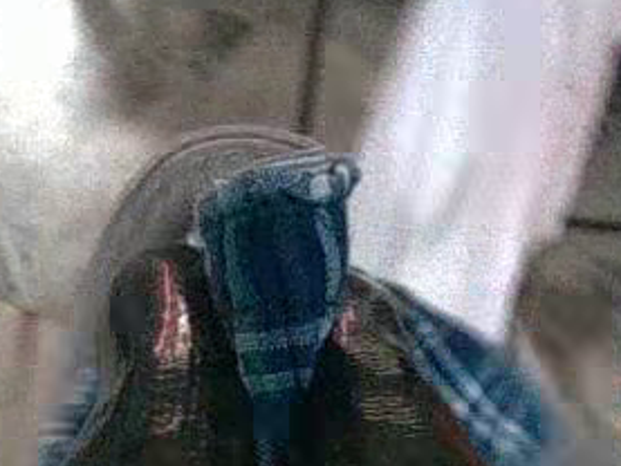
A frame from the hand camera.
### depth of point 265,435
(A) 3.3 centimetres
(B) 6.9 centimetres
(B) 6.9 centimetres

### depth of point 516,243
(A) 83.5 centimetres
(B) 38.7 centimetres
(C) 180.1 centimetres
(A) 83.5 centimetres

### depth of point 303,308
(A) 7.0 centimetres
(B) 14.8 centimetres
(A) 7.0 centimetres

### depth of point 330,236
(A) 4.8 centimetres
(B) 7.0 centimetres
(B) 7.0 centimetres

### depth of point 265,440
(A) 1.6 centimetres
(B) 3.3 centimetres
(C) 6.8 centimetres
(C) 6.8 centimetres

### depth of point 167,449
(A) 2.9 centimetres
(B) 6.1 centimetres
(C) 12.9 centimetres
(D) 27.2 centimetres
(B) 6.1 centimetres

